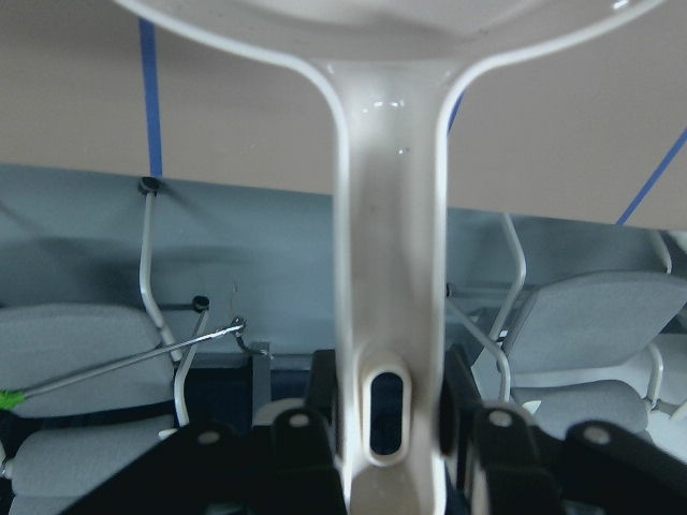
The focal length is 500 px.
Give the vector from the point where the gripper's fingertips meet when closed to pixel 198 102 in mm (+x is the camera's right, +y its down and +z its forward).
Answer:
(-129, -156, 223)

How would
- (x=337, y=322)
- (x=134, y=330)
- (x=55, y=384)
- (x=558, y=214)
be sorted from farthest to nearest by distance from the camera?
(x=55, y=384)
(x=134, y=330)
(x=558, y=214)
(x=337, y=322)

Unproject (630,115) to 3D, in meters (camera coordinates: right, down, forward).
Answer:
(0.248, -0.126, 0.447)

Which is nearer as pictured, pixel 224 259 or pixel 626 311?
pixel 626 311

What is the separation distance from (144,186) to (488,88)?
44.67 inches

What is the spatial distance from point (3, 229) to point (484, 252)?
1.490m

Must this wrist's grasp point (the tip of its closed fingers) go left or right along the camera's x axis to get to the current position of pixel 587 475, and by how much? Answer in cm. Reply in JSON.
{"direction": "right", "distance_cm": 3.6}

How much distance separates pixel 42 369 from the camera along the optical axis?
1213 millimetres

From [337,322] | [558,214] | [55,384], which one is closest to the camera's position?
[337,322]

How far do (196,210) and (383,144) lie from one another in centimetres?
138.7

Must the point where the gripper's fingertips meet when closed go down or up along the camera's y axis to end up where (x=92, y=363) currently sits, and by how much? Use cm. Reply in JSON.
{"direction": "down", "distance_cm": 22.3}

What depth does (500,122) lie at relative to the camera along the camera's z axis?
0.433 meters

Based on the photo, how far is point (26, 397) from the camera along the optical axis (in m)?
1.262

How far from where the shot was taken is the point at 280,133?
411mm

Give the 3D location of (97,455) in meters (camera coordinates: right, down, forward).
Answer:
(-0.692, 0.542, 1.358)

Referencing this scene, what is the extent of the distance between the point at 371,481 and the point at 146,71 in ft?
1.083

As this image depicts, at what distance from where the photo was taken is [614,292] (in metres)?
1.343

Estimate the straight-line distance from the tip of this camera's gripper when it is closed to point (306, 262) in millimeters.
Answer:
1515

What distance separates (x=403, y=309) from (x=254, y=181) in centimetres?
32.6

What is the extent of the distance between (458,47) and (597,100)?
0.341 metres

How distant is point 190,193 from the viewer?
139.7cm

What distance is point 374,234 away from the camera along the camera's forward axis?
14.0 centimetres

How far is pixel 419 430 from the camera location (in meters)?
0.143

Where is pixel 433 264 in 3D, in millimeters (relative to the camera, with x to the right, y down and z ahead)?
(22, 2, 137)

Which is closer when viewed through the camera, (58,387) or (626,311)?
(58,387)

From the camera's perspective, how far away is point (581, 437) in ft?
0.339
